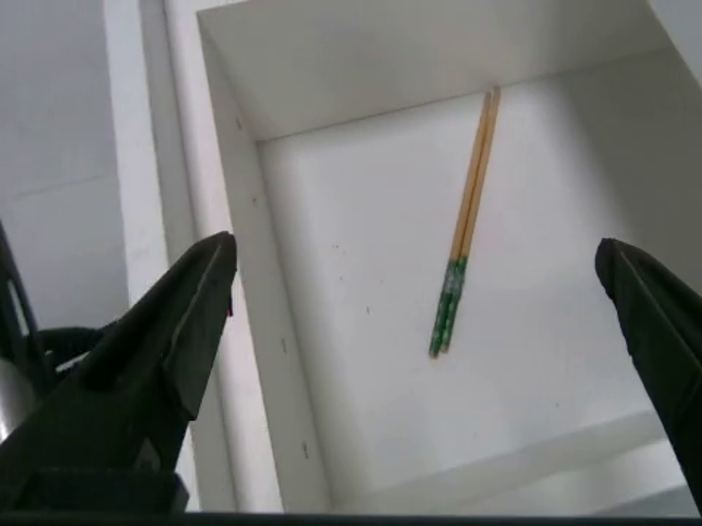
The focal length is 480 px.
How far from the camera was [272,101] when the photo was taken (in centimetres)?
37.3

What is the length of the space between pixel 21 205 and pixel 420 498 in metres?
0.877

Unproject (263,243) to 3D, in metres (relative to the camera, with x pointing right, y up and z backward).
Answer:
(-0.057, 0.013, -0.323)

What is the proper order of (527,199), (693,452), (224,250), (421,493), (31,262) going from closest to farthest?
(693,452) < (224,250) < (421,493) < (527,199) < (31,262)

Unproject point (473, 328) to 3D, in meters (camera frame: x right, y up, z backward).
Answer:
(0.089, -0.047, -0.342)

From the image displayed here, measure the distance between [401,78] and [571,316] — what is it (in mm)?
225

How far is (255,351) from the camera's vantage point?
21.8 centimetres

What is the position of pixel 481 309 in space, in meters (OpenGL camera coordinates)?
(0.096, -0.034, -0.345)

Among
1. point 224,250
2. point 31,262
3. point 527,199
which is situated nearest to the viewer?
point 224,250

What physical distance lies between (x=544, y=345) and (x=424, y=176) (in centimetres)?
16.1

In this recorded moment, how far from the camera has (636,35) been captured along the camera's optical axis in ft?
1.261

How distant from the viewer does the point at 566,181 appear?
1.222ft

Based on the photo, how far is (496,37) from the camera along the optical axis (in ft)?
1.185

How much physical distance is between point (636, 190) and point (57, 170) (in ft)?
2.995

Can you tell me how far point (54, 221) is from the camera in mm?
848

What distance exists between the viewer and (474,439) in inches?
12.44

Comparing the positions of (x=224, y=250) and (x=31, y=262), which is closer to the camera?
(x=224, y=250)

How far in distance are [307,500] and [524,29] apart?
1.170 ft

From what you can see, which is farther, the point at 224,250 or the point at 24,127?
the point at 24,127

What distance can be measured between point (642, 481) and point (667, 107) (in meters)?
0.337

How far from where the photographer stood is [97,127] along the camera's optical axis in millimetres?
900

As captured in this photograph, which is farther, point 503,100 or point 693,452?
point 503,100

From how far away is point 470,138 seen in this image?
0.395 m
